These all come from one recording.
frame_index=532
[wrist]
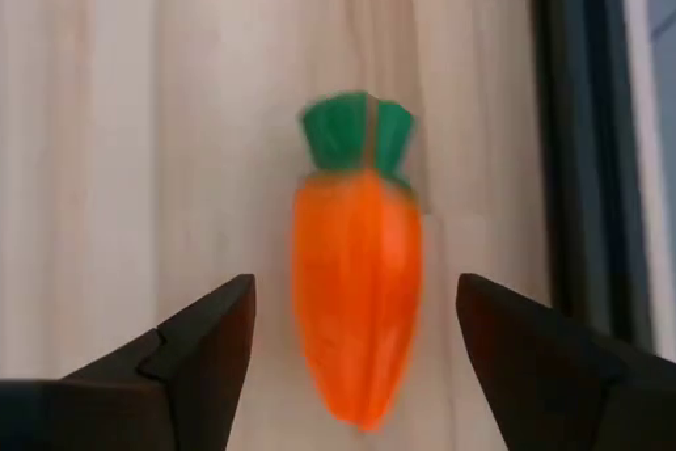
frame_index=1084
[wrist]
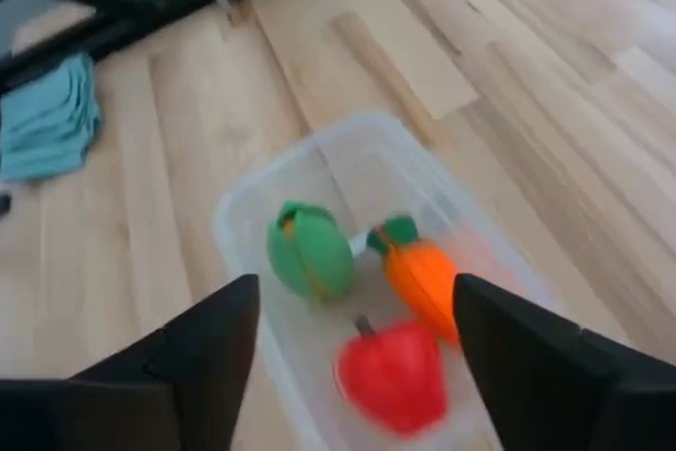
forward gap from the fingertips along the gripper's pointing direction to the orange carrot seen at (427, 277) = 116mm.
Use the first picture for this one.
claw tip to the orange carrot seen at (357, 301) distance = 6mm.
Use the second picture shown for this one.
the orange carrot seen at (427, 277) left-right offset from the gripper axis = 48mm right.
